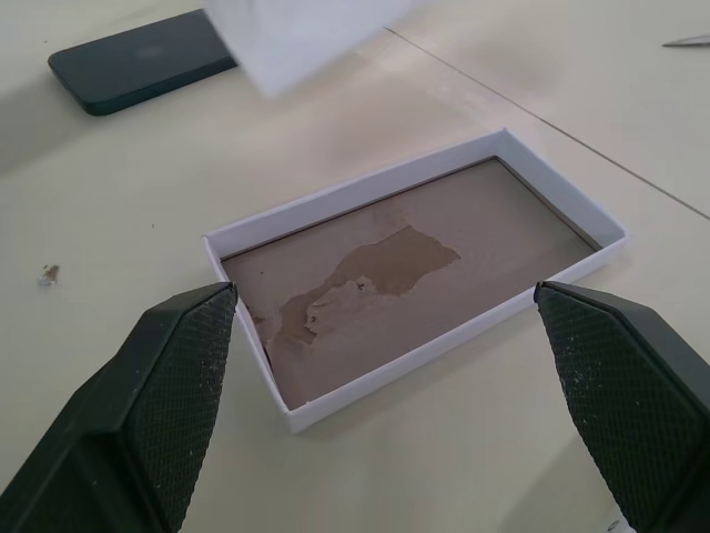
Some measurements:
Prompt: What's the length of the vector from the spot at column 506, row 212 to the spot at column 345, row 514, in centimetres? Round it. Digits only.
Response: 16

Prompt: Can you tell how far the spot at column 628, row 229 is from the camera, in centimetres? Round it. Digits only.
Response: 22

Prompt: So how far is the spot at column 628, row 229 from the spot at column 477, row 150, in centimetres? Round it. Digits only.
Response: 9

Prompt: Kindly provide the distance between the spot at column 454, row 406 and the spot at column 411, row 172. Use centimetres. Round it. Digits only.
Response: 12

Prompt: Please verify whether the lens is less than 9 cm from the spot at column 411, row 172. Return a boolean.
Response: False

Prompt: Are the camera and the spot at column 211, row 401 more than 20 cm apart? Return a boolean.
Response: False

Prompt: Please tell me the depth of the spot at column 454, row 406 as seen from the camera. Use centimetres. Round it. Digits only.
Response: 16

